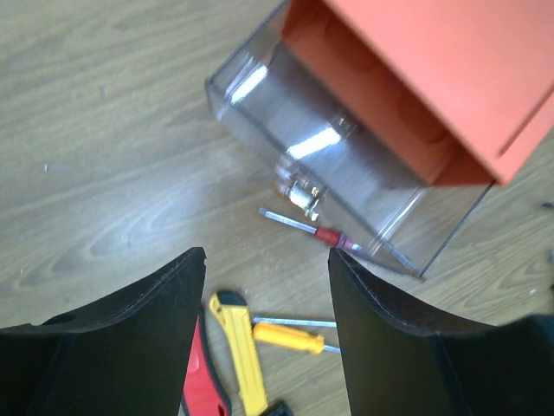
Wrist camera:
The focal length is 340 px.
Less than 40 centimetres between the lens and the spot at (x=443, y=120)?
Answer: Yes
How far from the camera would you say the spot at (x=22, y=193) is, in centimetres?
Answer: Estimated at 28.3 centimetres.
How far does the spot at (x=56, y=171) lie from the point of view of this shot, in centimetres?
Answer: 28.7 centimetres.
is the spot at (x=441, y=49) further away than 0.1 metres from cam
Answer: Yes
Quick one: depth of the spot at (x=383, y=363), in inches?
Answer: 2.8 inches, roughly.
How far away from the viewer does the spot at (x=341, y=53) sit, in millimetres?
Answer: Estimated at 238 millimetres.
